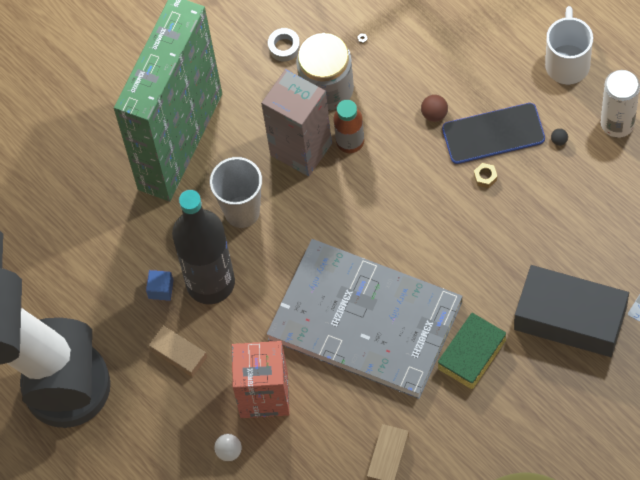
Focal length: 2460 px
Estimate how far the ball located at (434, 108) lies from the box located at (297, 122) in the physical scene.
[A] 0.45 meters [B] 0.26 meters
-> B
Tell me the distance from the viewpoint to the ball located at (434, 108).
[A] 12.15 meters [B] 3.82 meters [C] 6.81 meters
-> B
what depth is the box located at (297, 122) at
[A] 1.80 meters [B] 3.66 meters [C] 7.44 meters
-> B
